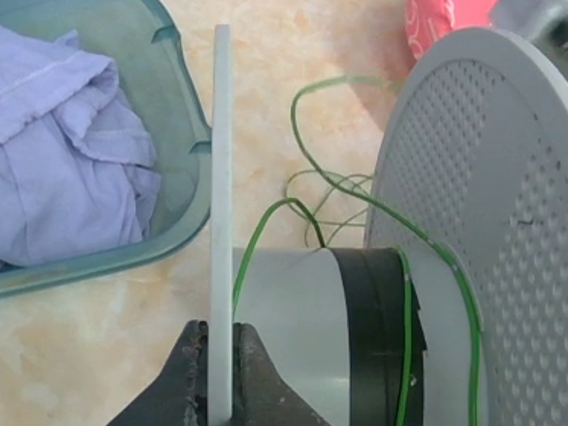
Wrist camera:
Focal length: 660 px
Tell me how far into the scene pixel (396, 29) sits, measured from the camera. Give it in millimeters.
689 mm
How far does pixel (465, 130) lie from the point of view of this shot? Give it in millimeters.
167 mm
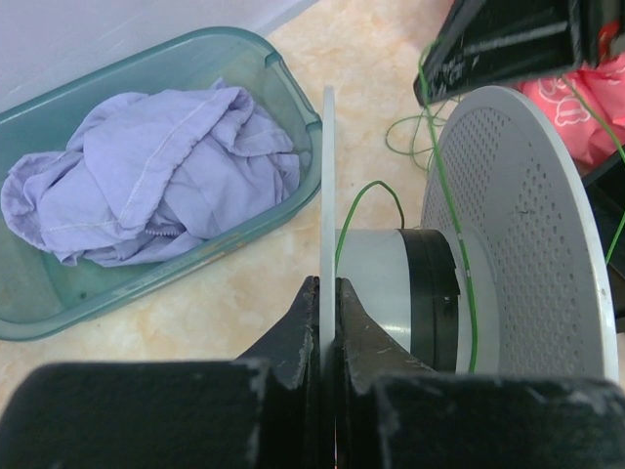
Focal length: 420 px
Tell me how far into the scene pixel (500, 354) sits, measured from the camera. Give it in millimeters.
145 mm
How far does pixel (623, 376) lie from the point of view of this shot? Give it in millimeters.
383 mm
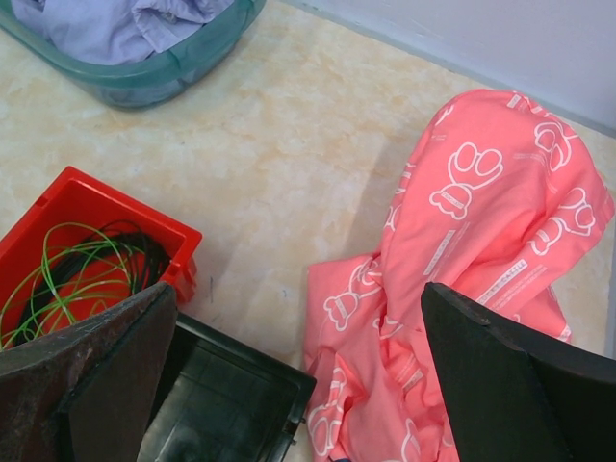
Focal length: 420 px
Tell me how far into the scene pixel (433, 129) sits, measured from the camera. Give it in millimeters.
345 mm
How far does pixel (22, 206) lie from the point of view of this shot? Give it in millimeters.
383 mm
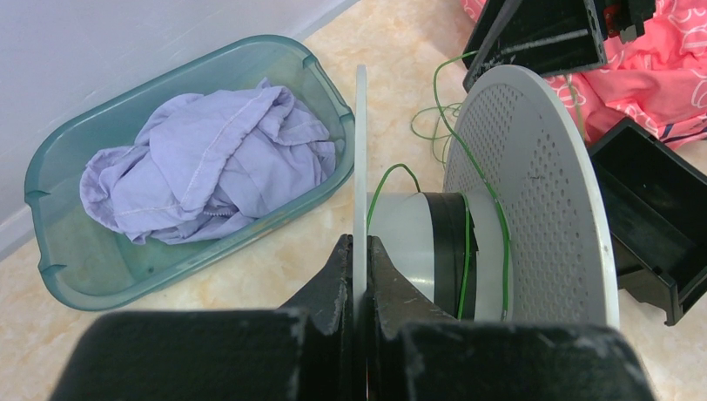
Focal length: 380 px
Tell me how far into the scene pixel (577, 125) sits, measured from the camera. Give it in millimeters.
447 mm
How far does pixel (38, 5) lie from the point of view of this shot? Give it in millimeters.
372 mm
